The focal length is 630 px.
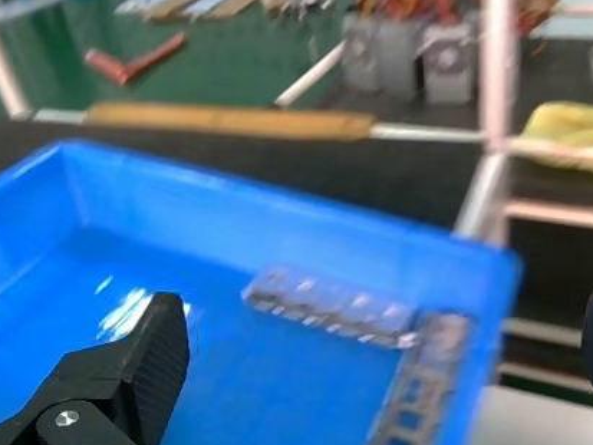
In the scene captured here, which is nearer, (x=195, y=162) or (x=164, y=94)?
(x=195, y=162)

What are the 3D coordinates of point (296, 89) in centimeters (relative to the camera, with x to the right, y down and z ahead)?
(0.3, -26.4, 128.5)

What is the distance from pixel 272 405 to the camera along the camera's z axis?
1.226 feet

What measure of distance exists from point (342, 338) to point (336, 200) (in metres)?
0.179

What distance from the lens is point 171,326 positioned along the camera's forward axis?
144 millimetres

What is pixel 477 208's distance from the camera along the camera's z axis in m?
0.540

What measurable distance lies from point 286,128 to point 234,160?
0.079 metres

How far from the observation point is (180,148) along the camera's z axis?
2.264 ft

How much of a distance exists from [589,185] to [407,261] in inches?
26.83

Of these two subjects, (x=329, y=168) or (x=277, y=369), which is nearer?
(x=277, y=369)

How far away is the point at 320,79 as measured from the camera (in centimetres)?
136.1

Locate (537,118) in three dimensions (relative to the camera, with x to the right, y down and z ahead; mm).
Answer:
(413, -178, 1055)

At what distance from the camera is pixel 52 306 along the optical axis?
445 mm

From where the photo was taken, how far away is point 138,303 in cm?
44.6

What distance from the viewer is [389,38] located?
1224 millimetres

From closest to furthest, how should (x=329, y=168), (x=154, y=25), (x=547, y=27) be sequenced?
(x=329, y=168) → (x=547, y=27) → (x=154, y=25)

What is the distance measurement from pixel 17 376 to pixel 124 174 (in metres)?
0.161

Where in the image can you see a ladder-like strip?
(409, 414)
